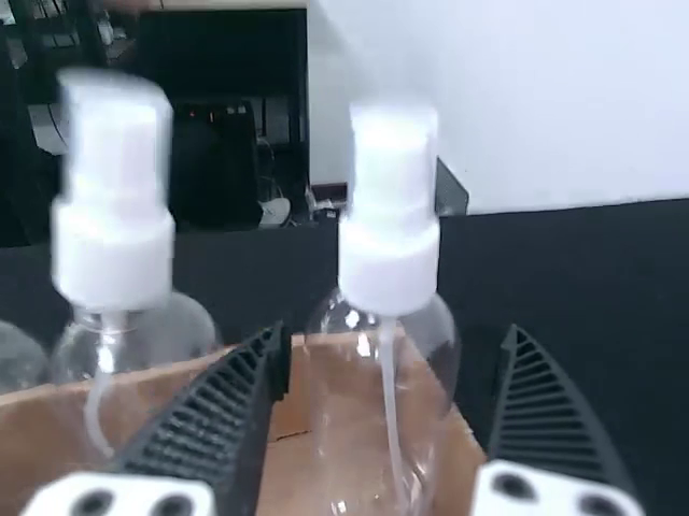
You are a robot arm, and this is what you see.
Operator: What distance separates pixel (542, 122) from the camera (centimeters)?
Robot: 73.2 cm
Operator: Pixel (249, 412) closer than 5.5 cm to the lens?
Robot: no
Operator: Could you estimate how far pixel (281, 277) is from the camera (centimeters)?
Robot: 28.9 cm
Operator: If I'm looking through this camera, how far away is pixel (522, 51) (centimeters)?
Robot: 75.7 cm
